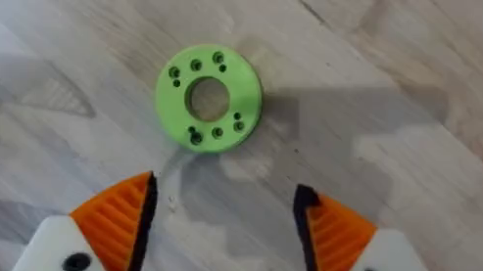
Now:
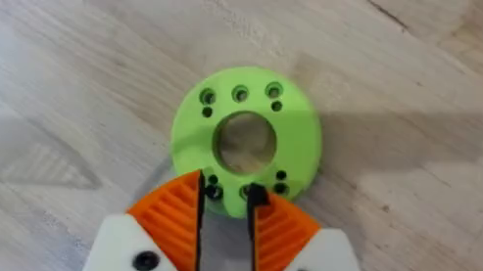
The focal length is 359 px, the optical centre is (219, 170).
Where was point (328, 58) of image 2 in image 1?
[267, 38]
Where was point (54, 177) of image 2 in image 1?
[62, 105]
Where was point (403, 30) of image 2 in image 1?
[320, 24]
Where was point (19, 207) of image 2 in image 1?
[34, 126]
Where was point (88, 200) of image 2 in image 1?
[86, 125]
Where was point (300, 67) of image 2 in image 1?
[247, 43]
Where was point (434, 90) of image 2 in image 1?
[338, 70]
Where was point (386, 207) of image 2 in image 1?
[296, 150]
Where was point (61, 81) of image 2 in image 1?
[71, 33]
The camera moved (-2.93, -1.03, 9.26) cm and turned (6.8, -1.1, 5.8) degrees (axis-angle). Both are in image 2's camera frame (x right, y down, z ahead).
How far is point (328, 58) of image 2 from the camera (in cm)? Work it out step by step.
Match in image 1: (267, 38)
Lens distortion: small
Corrected for the turn = (267, 38) rotated by (-6.8, 1.1, -5.8) degrees = (261, 80)
Parallax in x = 261 - 328 = -67 px
Pixels from centre = 261 - 219 = 42 px
Depth = (focal length * move right - pixels from centre * move ahead) / parallax = (359 * (-2.93) - 42 * 9.26) / (-67) = (-1051.87 - 388.92) / (-67) = -1440.79 / (-67) = 21.5 cm
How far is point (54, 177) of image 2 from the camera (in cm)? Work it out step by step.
Match in image 1: (62, 105)
Lens distortion: small
Corrected for the turn = (62, 105) rotated by (-6.8, 1.1, -5.8) degrees = (68, 164)
Parallax in x = 68 - 54 = 14 px
Pixels from centre = 68 - 219 = -151 px
Depth = (focal length * move right - pixels from centre * move ahead) / parallax = (359 * (-2.93) - (-151) * 9.26) / 14 = (-1051.87 - (-1398.26)) / 14 = 346.39 / 14 = 24.7 cm
